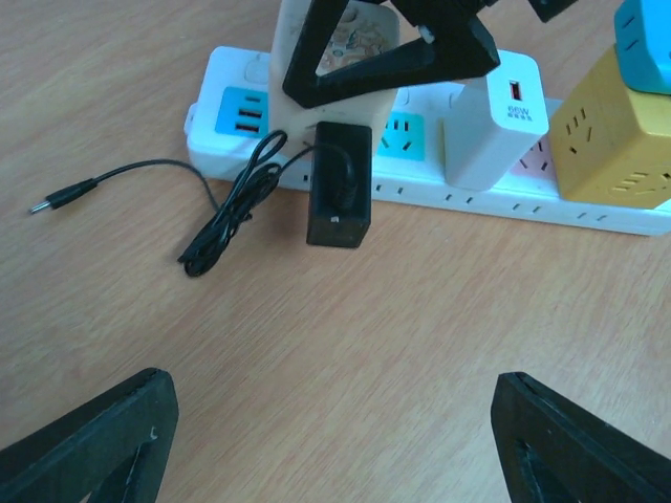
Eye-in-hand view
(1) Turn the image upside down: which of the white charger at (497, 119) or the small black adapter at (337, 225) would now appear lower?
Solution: The white charger.
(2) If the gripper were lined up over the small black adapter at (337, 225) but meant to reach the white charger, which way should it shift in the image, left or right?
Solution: Right.
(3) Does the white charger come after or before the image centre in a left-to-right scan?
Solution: After.
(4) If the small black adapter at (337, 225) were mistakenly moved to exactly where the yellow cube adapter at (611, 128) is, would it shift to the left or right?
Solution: Right.
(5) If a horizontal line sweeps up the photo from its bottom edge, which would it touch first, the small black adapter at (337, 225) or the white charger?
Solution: The small black adapter.
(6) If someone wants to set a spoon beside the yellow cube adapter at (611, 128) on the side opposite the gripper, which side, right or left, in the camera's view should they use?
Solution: Right.
